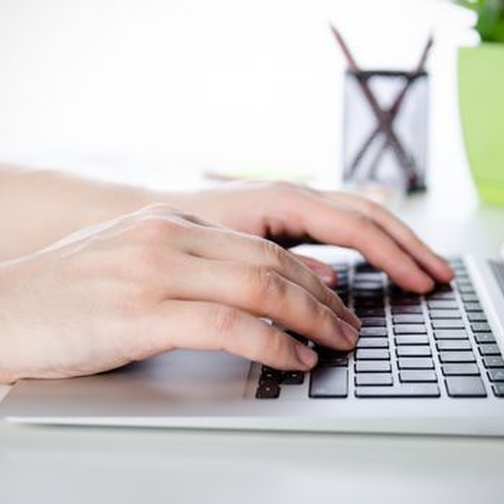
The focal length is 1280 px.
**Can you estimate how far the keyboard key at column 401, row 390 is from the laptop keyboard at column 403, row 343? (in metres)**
approximately 0.058 m

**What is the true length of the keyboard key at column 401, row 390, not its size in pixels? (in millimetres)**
approximately 34 mm

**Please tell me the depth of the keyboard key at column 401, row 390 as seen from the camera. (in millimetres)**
approximately 512 mm

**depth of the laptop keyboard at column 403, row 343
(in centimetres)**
approximately 56.8 cm

